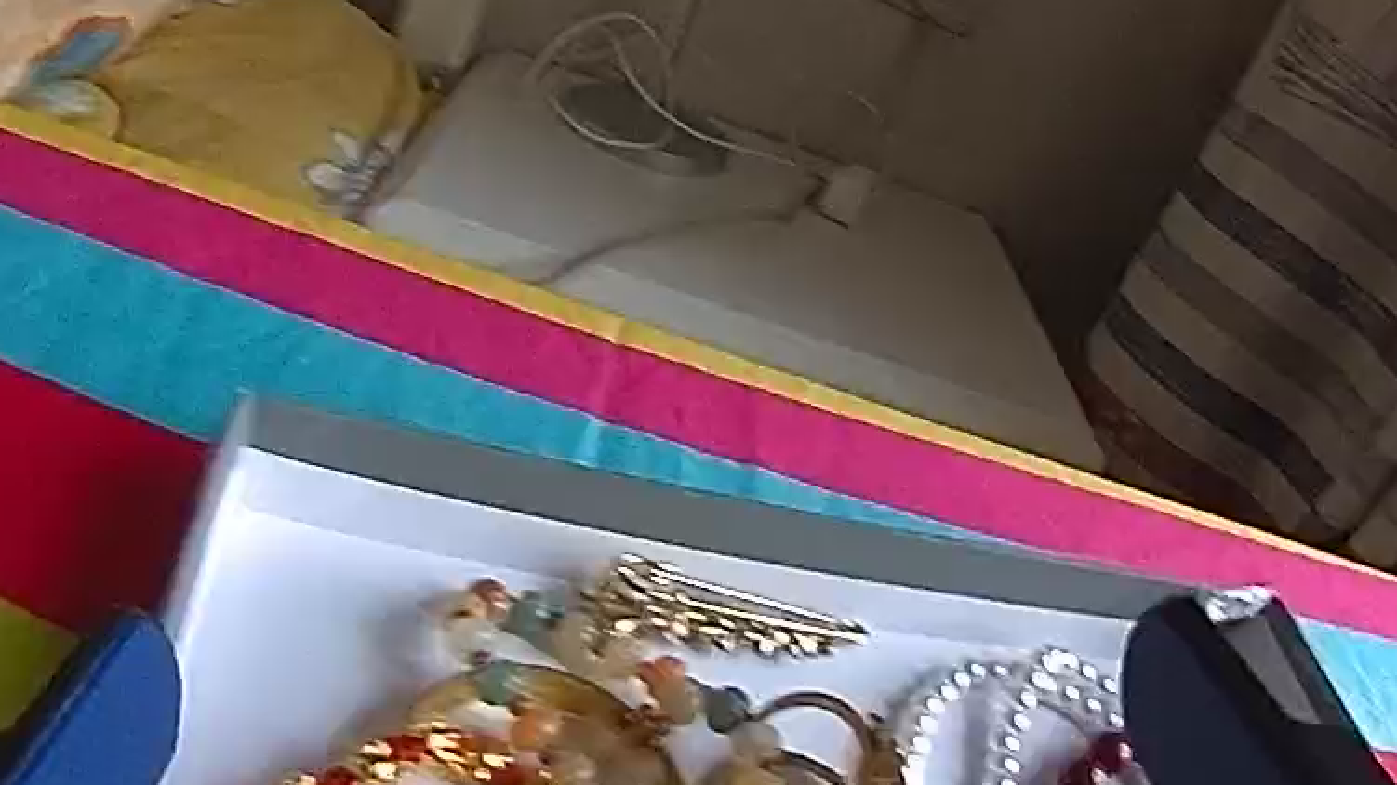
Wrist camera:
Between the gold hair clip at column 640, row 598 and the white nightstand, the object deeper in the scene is the white nightstand.
